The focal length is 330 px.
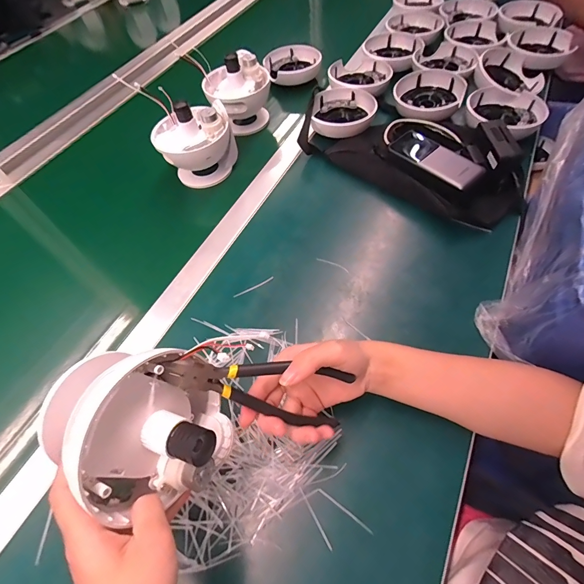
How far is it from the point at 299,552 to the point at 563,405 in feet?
0.83

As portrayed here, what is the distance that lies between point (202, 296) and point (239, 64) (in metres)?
0.43

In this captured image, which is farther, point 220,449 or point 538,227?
point 538,227

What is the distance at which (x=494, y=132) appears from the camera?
0.44m

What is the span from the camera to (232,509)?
0.30m

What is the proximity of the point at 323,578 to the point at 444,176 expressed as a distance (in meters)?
0.46

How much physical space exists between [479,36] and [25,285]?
1036 millimetres

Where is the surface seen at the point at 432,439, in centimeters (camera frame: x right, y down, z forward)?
(13.3, 14.0, 31.7)

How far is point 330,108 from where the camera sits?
606 millimetres

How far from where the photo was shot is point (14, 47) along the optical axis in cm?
101.1

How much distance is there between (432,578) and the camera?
264 millimetres

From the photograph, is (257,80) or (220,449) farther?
(257,80)

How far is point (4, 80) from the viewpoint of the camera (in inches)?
40.65

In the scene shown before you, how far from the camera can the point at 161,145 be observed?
50.2 cm

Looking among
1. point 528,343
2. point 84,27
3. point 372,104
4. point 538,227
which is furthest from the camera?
point 84,27

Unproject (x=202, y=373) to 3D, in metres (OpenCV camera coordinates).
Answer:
(-0.067, 0.061, 0.250)

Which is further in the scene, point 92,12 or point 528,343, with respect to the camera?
point 92,12

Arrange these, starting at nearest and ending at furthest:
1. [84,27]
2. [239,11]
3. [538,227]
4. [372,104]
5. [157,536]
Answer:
1. [157,536]
2. [538,227]
3. [372,104]
4. [239,11]
5. [84,27]

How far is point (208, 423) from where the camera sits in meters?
0.28

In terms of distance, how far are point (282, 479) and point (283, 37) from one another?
1436mm

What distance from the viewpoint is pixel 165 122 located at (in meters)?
0.53

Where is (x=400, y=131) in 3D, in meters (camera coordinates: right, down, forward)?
(0.174, -0.258, 0.537)

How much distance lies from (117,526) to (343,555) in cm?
18.0
